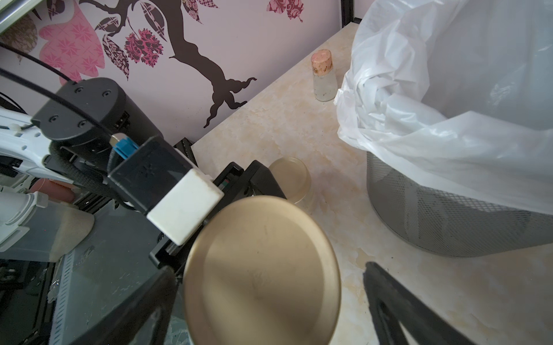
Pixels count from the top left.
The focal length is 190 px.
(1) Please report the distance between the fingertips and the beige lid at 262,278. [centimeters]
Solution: 0.6 centimeters
